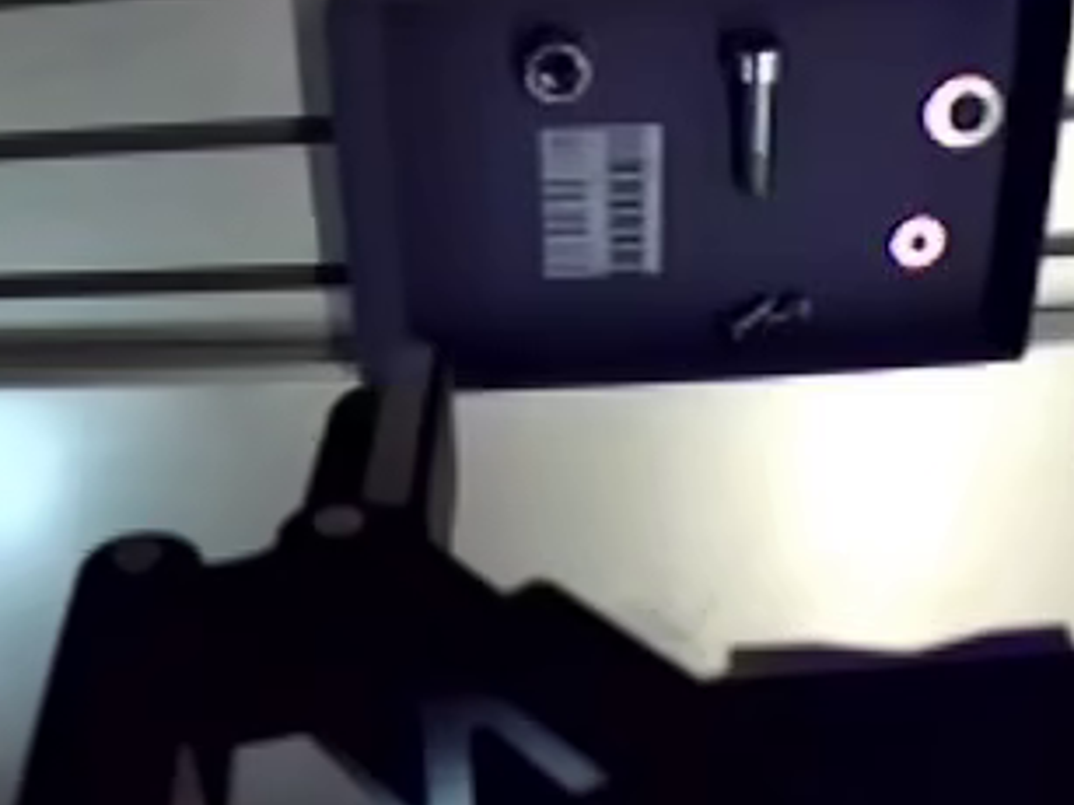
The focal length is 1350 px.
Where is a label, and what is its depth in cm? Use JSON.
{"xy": [599, 159], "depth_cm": 39.9}
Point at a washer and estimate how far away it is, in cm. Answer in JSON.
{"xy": [967, 92], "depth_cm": 39.2}
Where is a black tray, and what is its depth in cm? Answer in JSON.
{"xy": [477, 201], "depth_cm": 40.5}
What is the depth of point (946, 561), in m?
0.472
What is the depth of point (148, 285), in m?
0.425
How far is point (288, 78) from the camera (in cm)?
39.2
